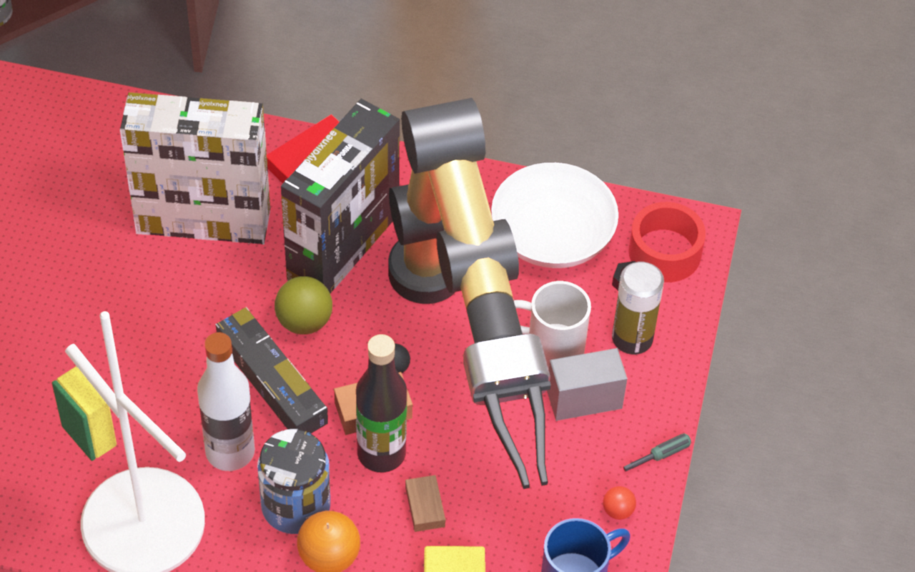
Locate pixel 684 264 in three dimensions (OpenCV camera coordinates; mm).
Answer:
(291, -27, 2756)

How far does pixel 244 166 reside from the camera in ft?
8.753

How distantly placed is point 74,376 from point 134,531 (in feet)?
0.781

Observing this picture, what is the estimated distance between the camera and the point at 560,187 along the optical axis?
9.327 ft

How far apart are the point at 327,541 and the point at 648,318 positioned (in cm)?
49.3

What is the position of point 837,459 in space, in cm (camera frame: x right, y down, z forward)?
(59.2, 27.0, 335.2)

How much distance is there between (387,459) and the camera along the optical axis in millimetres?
2580

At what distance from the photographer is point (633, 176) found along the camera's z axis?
144.47 inches

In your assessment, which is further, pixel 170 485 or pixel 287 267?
pixel 287 267

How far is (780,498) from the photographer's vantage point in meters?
3.308

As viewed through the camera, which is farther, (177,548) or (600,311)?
(600,311)

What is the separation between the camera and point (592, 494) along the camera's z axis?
2.594m

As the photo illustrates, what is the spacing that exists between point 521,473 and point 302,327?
0.441 meters

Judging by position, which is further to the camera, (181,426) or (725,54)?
(725,54)

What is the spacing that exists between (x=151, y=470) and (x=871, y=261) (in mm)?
1474

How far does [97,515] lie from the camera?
2543 mm

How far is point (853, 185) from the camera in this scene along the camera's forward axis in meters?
3.670
